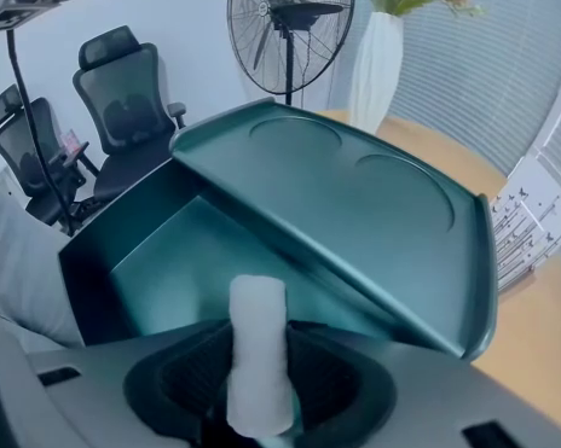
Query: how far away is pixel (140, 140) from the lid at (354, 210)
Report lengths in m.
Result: Approximately 1.462 m.
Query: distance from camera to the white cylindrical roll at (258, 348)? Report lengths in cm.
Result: Approximately 9.0 cm.
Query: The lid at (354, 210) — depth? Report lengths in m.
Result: Approximately 0.107 m.
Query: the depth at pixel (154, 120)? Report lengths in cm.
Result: Approximately 95.5 cm.
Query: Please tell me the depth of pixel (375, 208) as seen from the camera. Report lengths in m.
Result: Approximately 0.109 m.
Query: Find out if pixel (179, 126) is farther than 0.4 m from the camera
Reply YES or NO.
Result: YES.
